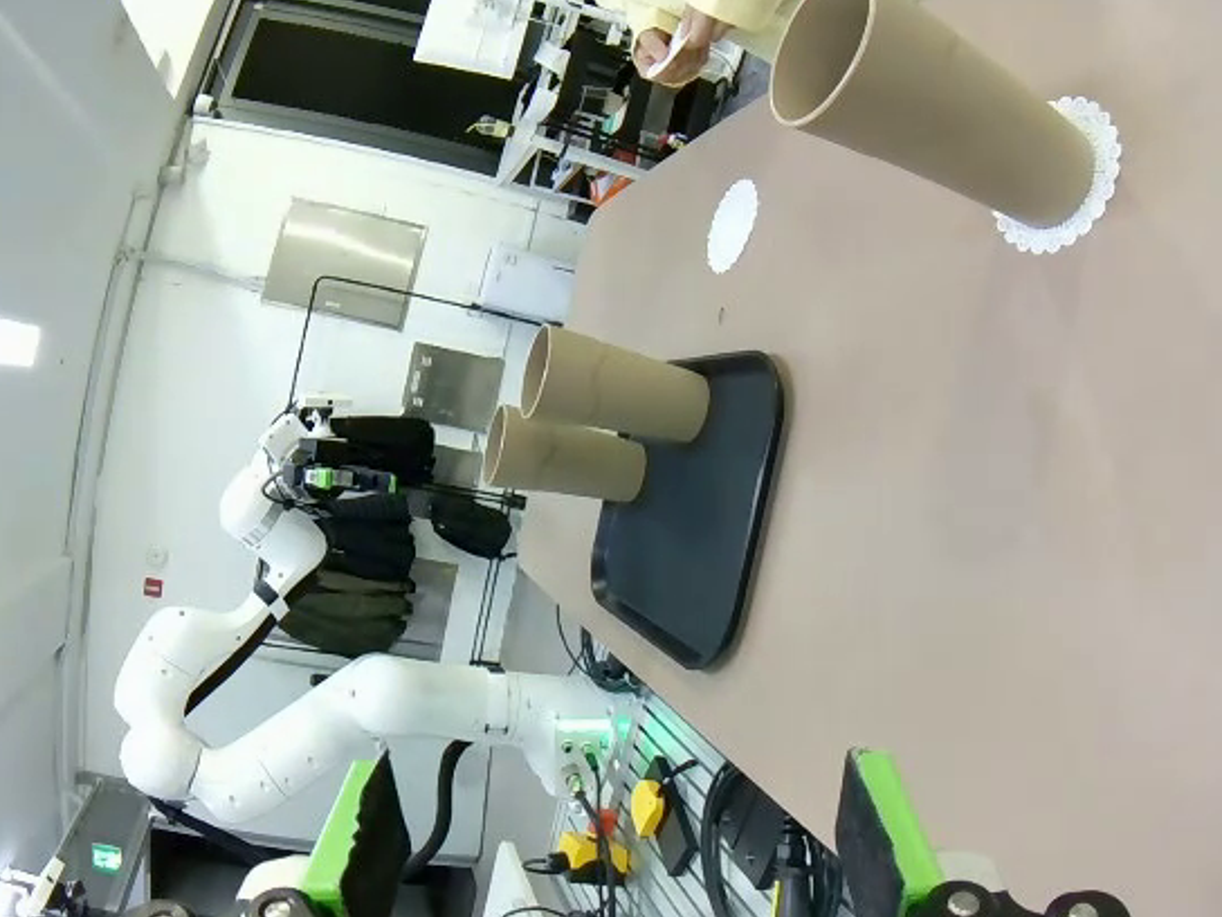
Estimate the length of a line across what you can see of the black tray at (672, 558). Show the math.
Actual size ~ 26.5 cm
Edge pixels: (652, 642), (723, 357)
Apparent size = sqrt((723 - 652)**2 + (642 - 357)**2) = 294 px
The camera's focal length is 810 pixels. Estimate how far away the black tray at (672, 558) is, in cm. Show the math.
Distance from the camera = focal length * actual size / apparent size = 810 * 26.5 / 294 = 73.0 cm
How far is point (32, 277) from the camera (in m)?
2.533
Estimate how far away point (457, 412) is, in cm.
443.7
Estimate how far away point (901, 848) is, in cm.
10.4
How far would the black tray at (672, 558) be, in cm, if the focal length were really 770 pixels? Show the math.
Distance from the camera = focal length * actual size / apparent size = 770 * 26.5 / 294 = 69.4 cm
